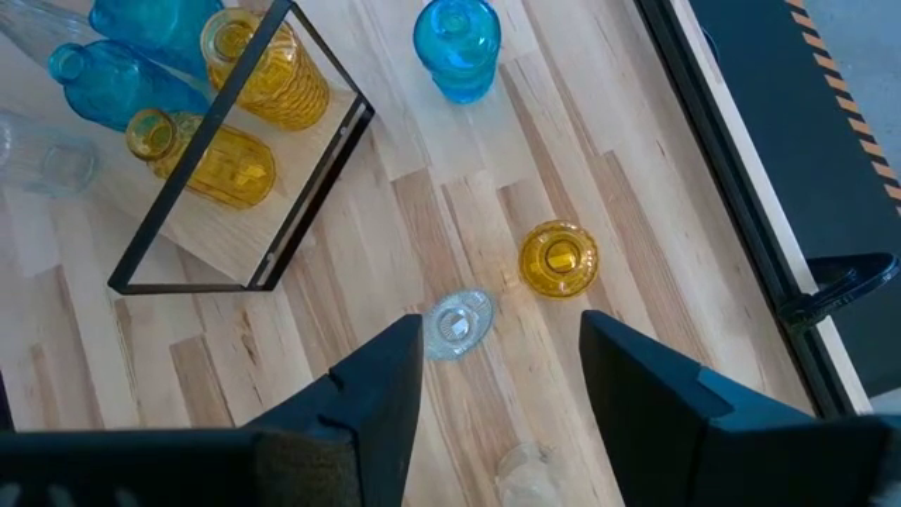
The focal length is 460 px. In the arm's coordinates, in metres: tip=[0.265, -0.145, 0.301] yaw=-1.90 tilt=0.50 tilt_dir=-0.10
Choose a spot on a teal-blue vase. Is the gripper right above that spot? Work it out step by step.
Teal-blue vase: at (114, 83)
Where the gripper would land: (512, 315)
Offset right in the picture ≈ -0.286 m
Offset up in the picture ≈ 0.166 m
Picture right, in the arm's axes = (cos(yaw), sin(yaw)) = (cos(-1.90), sin(-1.90)) = (-0.323, -0.946)
Picture up, in the arm's axes = (-sin(yaw), cos(yaw)) = (0.946, -0.323)
Move = offset right * picture right + offset up * picture up = -0.286 * (-0.323, -0.946) + 0.166 * (0.946, -0.323) = (0.249, 0.217) m
Goal = tip + move = (0.265, -0.145) + (0.249, 0.217) = (0.514, 0.072) m
Length of the move = sqrt(0.249^2 + 0.217^2) = 0.330 m
Lined up (within 0.02 m)? 0.330 >= 0.02, so no
